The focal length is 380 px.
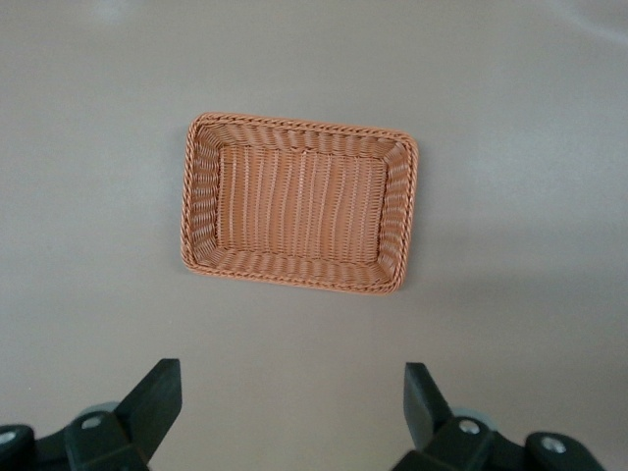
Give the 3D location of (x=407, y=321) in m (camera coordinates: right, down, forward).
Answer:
(0.152, 0.137, 0.638)

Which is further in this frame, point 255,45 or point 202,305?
point 202,305

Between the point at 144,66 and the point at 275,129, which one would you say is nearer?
the point at 275,129

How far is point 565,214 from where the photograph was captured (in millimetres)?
611

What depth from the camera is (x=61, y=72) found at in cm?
61.8

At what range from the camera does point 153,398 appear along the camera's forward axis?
0.125 metres

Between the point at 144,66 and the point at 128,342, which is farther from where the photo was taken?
the point at 128,342

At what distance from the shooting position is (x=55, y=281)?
25.79 inches

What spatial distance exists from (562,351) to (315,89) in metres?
0.597

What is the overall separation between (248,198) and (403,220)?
251 millimetres

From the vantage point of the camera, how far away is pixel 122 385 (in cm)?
67.0

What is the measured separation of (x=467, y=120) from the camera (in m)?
0.602

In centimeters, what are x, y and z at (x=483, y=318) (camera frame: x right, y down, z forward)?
(27.8, 13.2, 63.3)

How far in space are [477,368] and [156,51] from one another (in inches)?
29.37

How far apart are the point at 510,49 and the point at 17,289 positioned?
0.915m

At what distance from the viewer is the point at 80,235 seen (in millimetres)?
645

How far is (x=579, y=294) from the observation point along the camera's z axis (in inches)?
24.53

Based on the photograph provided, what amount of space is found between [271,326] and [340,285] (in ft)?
0.517

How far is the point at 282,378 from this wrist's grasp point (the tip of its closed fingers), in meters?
0.527

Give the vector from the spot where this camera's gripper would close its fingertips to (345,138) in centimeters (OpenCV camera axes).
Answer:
(5.3, -21.2, 40.2)

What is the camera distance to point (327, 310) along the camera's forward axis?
0.642 meters

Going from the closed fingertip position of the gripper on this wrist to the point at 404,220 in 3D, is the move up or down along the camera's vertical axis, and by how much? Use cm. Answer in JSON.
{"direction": "up", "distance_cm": 9.1}

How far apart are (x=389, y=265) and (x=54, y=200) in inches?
22.47

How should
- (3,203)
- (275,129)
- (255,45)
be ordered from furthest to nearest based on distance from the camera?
(3,203) > (255,45) > (275,129)

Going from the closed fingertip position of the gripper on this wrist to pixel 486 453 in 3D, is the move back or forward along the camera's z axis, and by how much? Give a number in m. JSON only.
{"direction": "back", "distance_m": 0.069}

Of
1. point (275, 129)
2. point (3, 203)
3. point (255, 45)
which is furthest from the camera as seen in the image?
point (3, 203)

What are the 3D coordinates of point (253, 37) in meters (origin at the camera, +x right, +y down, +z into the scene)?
(-0.101, -0.321, 0.601)
